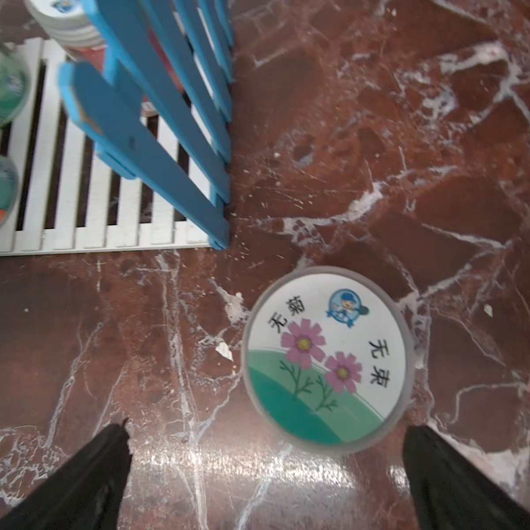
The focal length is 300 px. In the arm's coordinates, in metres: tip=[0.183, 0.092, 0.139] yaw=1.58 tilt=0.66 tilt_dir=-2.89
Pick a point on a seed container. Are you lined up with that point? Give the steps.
Seed container: at (327, 356)
Where the gripper would land, going straight down: (287, 397)
Gap right in the image ≈ 0.019 m
Gap up in the image ≈ 0.019 m
Image right, in the arm's axes = (cos(yaw), sin(yaw)) = (cos(1.58), sin(1.58)) = (-0.009, 1.000)
Image up, in the arm's axes = (-sin(yaw), cos(yaw)) = (-1.000, -0.009)
Move = gap right · image right + gap up · image up = 0.019 · (-0.009, 1.000) + 0.019 · (-1.000, -0.009) = (-0.019, 0.019) m
Goal = tip + move = (0.183, 0.092) + (-0.019, 0.019) = (0.164, 0.111) m
Length of the move = √((-0.019)² + 0.019²) = 0.027 m
Lined up (within 0.02 m)? 0.027 ≥ 0.02, so no
